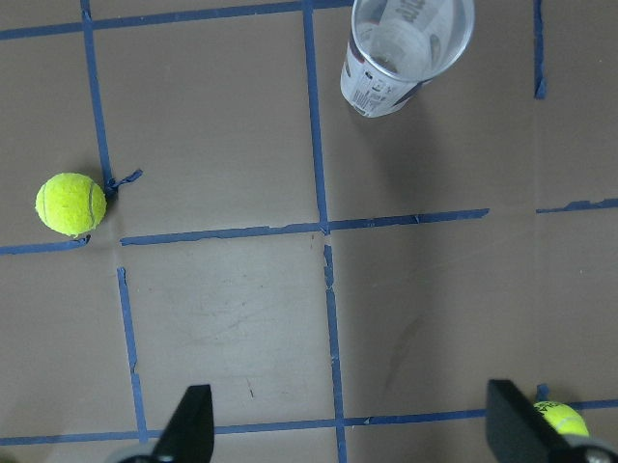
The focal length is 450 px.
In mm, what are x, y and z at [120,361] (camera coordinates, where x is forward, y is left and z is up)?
(534, 228, -153)

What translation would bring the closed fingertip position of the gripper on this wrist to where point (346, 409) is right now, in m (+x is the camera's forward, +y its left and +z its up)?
(0.375, -0.029, -0.153)

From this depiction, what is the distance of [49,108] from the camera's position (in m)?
0.497

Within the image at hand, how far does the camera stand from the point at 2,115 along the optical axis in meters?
0.498

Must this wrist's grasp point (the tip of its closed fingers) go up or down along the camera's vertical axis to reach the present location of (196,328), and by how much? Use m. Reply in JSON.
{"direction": "down", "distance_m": 0.055}

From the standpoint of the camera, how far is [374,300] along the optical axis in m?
0.517

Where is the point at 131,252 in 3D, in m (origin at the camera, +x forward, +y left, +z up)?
(0.516, 0.207, -0.022)

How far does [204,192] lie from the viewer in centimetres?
50.5

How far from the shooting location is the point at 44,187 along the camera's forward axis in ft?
1.494

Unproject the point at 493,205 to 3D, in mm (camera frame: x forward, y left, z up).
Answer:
(500, -204, 31)

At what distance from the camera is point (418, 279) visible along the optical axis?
0.513 m

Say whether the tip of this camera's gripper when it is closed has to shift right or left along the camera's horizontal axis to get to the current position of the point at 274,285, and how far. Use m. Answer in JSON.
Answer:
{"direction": "left", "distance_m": 0.055}

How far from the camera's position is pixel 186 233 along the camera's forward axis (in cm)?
51.2

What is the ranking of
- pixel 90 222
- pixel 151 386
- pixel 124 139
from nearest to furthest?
pixel 90 222 < pixel 124 139 < pixel 151 386

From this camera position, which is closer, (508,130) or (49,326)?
(508,130)

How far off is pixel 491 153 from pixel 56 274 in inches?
20.27

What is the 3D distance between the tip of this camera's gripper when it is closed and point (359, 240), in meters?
0.354

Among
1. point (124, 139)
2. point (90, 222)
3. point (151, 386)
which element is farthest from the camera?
point (151, 386)

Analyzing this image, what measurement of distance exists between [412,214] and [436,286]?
0.088 m

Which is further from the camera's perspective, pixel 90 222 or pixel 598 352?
pixel 598 352

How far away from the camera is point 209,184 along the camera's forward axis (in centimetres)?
50.4

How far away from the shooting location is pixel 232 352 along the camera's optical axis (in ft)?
1.736

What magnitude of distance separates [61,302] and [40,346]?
6.3cm

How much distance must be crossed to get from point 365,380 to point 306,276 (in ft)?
0.471

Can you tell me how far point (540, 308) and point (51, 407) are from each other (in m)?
0.593

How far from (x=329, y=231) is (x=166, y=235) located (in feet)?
0.612

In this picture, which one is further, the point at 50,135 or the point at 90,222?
the point at 50,135
